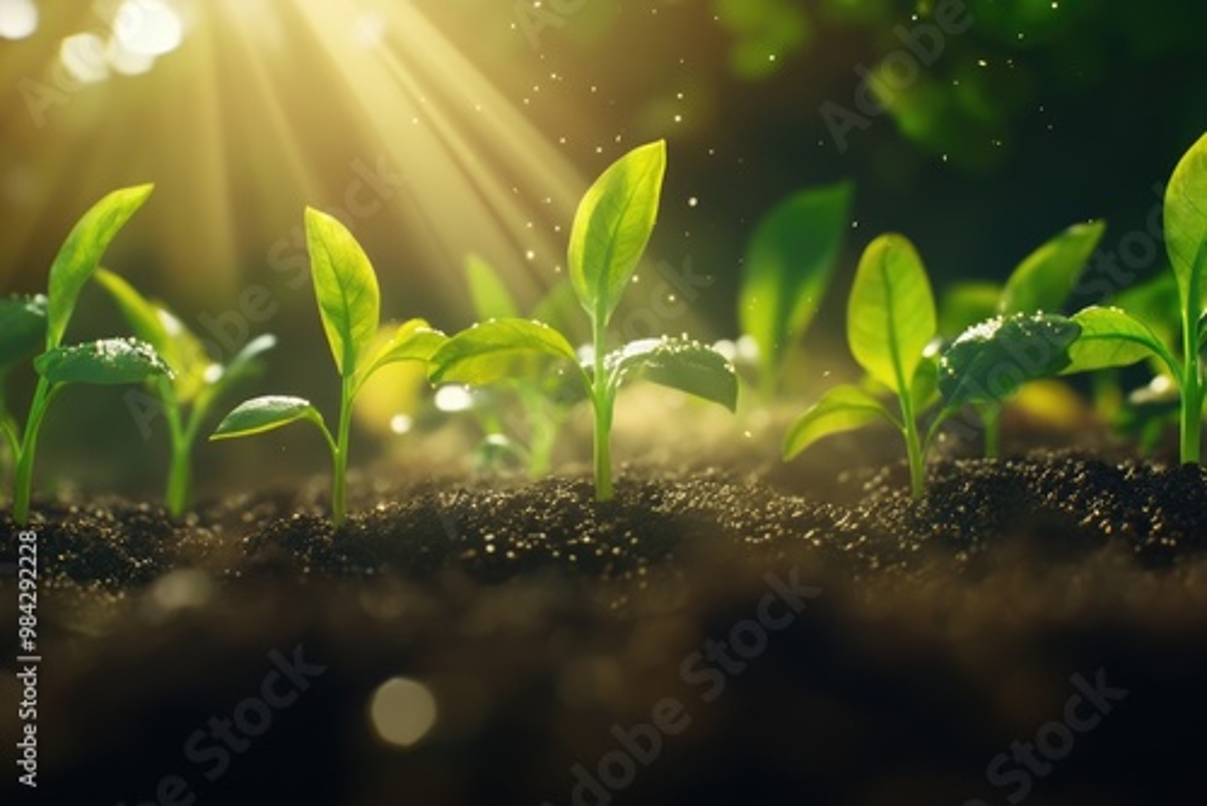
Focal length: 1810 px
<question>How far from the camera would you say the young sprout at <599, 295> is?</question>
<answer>14 in</answer>
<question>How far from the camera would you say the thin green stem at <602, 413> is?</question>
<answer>14 in</answer>
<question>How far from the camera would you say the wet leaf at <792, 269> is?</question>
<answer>20 in</answer>
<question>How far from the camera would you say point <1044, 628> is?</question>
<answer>11 in</answer>
